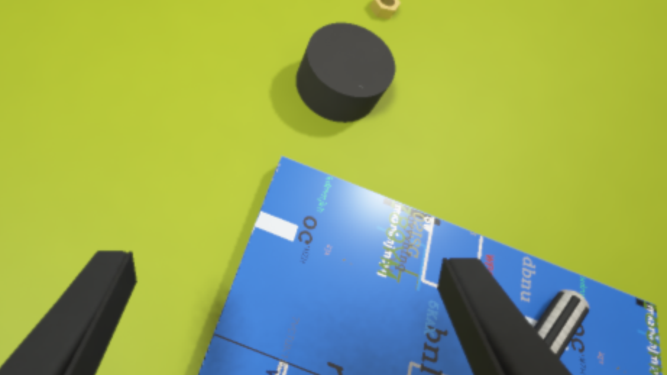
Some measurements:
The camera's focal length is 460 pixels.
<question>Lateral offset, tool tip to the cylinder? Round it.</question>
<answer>Right: 0.03 m</answer>
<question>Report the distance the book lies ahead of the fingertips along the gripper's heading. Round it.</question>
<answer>~0.05 m</answer>
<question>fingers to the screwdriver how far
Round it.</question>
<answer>~0.16 m</answer>
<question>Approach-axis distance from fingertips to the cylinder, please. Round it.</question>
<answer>~0.15 m</answer>
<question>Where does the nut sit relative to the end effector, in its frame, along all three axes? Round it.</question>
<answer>Right: 0.06 m, then up: 0.04 m, then forward: 0.22 m</answer>
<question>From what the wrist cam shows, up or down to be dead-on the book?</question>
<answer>Down</answer>
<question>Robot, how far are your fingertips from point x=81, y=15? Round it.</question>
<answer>~0.21 m</answer>
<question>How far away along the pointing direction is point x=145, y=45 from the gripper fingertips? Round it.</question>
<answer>~0.17 m</answer>
